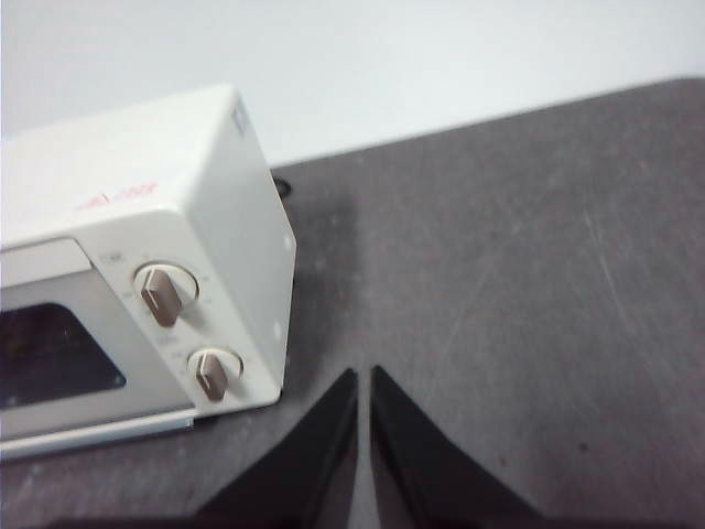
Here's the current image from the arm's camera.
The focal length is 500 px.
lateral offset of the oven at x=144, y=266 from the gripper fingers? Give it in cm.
left by 12.3 centimetres

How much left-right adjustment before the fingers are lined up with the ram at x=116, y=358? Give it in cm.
no ram in view

